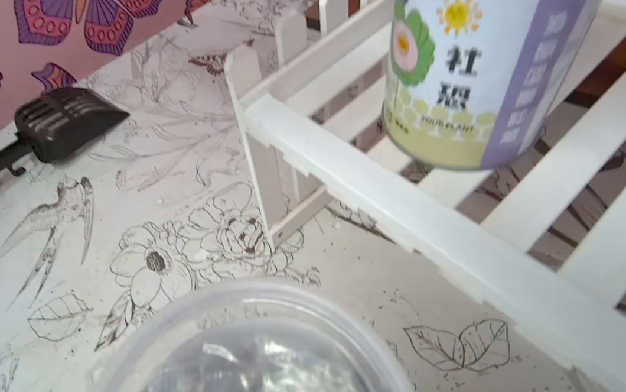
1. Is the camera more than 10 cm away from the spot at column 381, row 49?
Yes.
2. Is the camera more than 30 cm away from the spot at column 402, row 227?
No.
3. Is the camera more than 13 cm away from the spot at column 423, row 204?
Yes.
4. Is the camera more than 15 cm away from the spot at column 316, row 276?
Yes.
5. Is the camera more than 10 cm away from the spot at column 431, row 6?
Yes.
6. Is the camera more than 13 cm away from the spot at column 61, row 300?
Yes.
